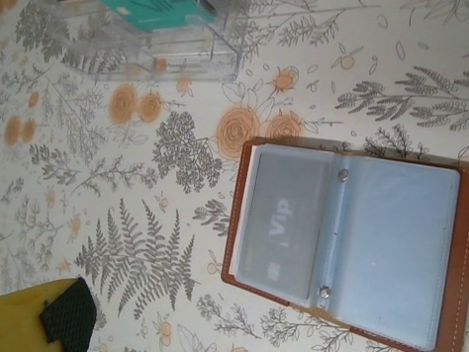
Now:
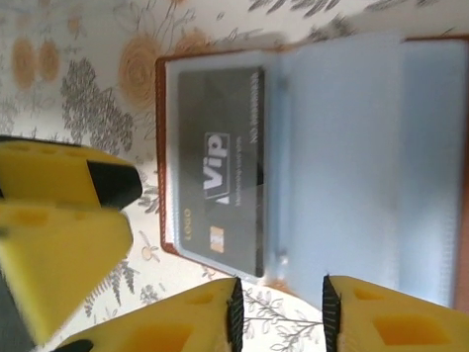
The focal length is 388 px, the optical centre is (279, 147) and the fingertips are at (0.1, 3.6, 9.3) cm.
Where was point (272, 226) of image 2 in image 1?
[320, 270]
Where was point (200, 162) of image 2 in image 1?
[268, 216]
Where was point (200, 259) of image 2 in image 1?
[255, 285]
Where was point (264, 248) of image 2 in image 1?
[312, 283]
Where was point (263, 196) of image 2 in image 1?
[317, 248]
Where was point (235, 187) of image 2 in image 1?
[295, 237]
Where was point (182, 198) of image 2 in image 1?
[248, 239]
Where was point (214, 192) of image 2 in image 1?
[277, 237]
